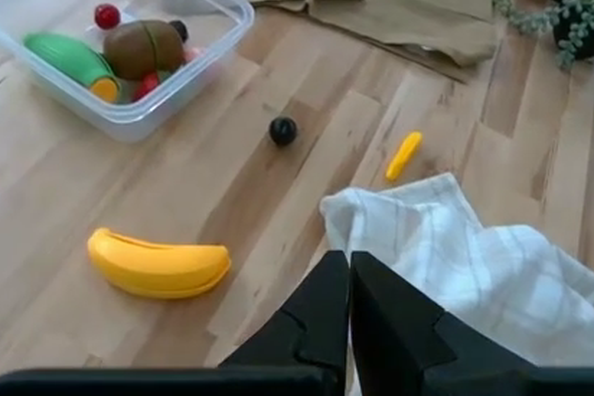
Query: Given a maximum jaw aperture of 5 centimetres, is the banana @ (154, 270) narrow enough to be grasped between the jaws?
Result: Yes
Query: In the photo, is the small round black berry @ (283, 127) further right or further left than the banana?
Result: Right
Query: To get to the small round black berry @ (283, 127), what vertical direction in the photo does the red berry @ (105, 10) need to move in?
Result: Down
Query: Getting the small round black berry @ (283, 127) to the red berry @ (105, 10) means moving it which way on screen, right or left?
Result: Left
Query: To put the banana at the red berry @ (105, 10), which way in the frame must it move? Answer with up or down.
Result: Up
